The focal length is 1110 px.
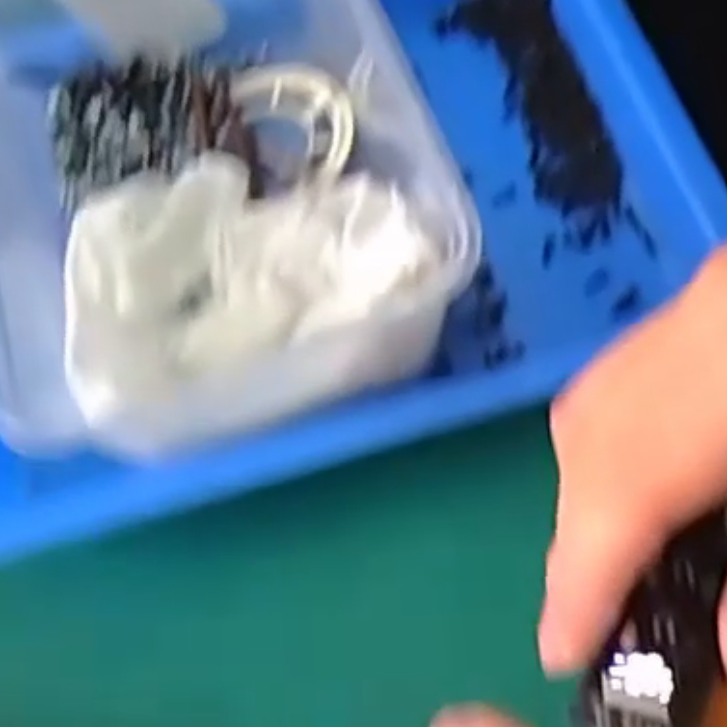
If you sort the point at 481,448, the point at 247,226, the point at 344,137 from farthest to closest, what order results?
the point at 344,137, the point at 247,226, the point at 481,448

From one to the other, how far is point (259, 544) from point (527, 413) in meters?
0.075

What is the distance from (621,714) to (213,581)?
11.4 cm

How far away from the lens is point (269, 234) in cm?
29.9

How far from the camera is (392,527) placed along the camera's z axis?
27.6 cm

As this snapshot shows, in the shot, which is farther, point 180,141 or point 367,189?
point 180,141

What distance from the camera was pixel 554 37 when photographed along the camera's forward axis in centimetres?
34.5

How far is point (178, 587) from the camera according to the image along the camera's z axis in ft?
0.935

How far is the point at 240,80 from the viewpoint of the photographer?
1.164 feet

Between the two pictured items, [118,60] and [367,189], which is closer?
[367,189]

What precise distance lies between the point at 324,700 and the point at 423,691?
0.024 m

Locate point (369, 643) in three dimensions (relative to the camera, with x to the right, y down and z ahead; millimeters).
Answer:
(2, 67, 274)

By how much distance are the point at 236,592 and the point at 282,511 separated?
0.023 m

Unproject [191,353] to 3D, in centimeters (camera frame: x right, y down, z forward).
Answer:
(-4.4, -0.3, 28.9)

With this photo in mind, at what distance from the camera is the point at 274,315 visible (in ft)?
0.919

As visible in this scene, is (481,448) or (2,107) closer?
(481,448)

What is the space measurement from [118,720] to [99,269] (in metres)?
0.112

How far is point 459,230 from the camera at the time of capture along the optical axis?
24.5 centimetres

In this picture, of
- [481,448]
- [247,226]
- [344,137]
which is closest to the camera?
[481,448]

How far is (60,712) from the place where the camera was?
279 millimetres

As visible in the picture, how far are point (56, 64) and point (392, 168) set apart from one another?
10.9cm

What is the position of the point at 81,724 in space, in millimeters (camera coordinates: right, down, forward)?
(-67, 86, 278)

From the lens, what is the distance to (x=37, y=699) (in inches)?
11.02
